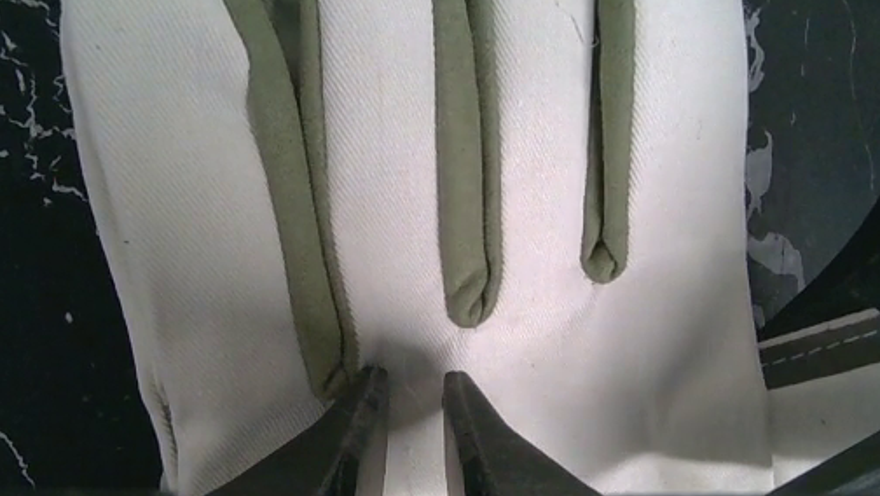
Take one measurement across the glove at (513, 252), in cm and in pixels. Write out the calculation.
Real size ≈ 13.6 cm
Edge pixels: (138, 376), (743, 176)
Size in pixels = √((743 − 138)² + (376 − 176)²) = 637 px
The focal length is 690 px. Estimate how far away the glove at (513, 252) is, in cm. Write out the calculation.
Distance = focal length × real size ÷ size in pixels = 690 × 13.6 ÷ 637 = 14.7 cm
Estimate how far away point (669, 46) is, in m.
0.132
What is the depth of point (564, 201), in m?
0.145
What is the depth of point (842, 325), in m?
0.175
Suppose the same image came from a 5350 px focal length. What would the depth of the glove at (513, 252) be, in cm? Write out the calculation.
Distance = focal length × real size ÷ size in pixels = 5350 × 13.6 ÷ 637 = 114.2 cm
